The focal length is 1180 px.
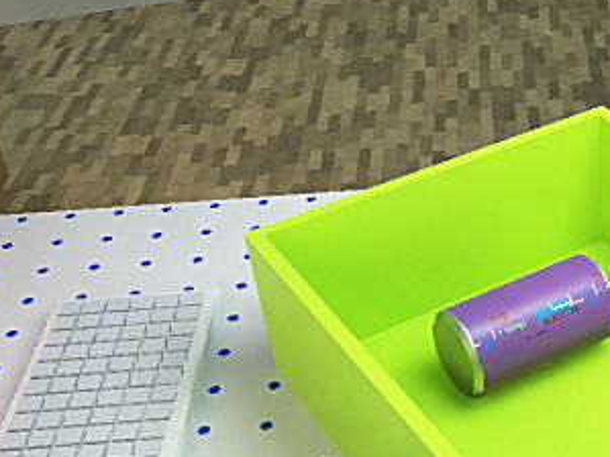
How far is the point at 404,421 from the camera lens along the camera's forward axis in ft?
2.096

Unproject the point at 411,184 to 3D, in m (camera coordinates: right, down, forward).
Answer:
(0.076, -0.032, 0.854)

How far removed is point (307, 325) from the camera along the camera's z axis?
76.0cm

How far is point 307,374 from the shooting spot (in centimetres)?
80.8

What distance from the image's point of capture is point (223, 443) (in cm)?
83.0

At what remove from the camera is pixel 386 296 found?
0.890 m

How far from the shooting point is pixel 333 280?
0.863 metres

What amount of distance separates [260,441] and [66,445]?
12.8 centimetres

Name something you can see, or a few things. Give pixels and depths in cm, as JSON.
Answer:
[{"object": "can", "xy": [525, 325], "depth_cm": 79.0}]

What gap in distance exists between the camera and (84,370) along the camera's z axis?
901 mm

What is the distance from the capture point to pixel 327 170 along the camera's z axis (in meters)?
2.786

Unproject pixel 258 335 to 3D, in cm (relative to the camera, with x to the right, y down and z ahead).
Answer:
(-3.6, 8.3, 93.0)
